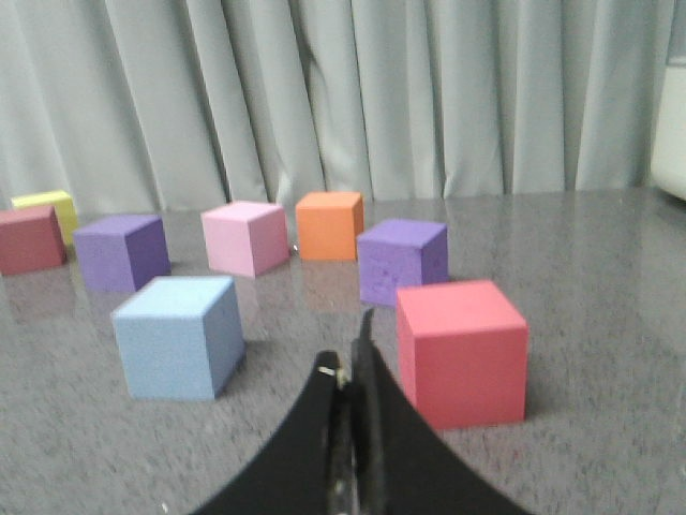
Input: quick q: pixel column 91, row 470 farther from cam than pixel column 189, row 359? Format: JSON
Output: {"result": false}
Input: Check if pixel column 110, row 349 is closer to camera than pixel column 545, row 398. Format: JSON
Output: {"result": false}
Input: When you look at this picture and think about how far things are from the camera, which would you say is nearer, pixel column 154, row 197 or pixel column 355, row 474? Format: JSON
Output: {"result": "pixel column 355, row 474"}
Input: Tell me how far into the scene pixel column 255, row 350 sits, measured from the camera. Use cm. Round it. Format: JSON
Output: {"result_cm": 40}
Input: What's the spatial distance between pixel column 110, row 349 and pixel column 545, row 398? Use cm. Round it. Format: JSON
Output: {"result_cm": 32}
